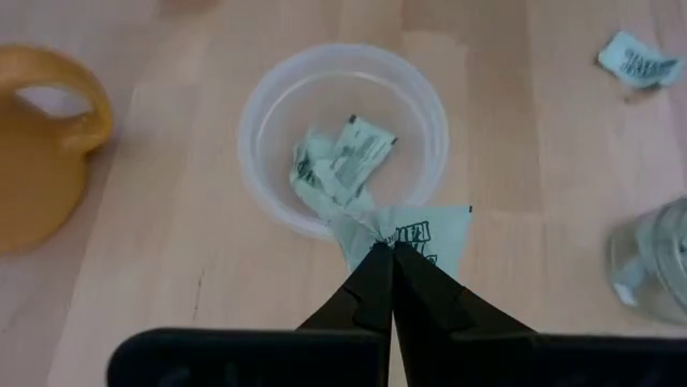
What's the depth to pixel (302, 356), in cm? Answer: Its depth is about 3.6 cm.
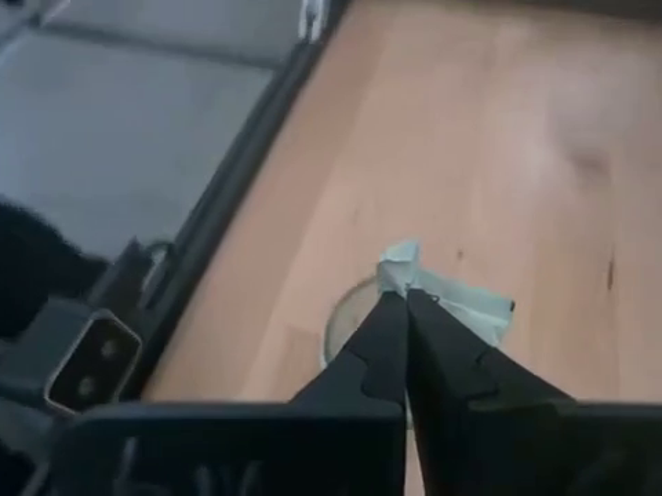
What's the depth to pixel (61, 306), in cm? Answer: Its depth is about 19.3 cm.
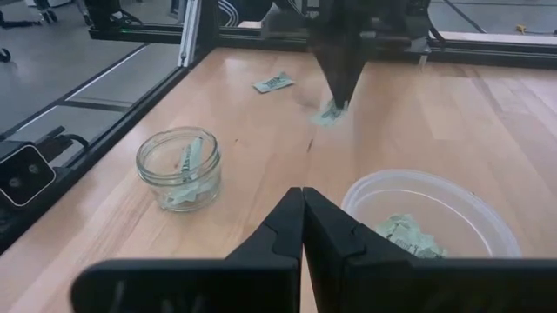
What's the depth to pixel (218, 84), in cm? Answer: Its depth is about 45.1 cm.
